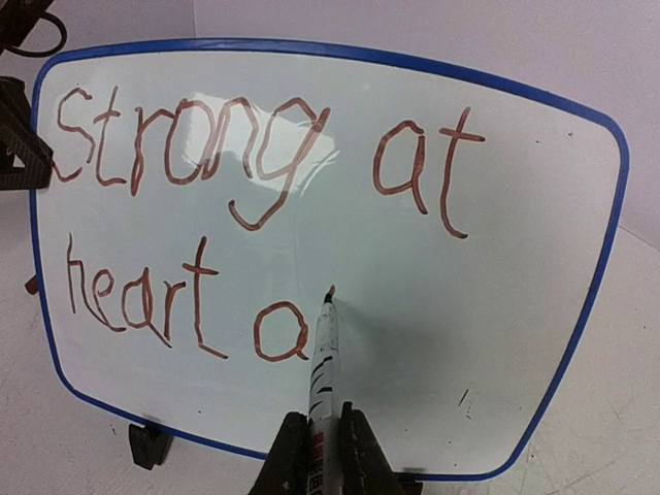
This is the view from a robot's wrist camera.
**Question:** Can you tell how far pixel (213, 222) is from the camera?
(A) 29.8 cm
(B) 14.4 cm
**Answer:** (B) 14.4 cm

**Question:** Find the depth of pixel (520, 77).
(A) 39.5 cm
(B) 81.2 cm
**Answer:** (A) 39.5 cm

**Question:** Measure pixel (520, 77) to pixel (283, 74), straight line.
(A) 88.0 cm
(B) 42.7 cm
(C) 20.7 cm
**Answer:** (B) 42.7 cm

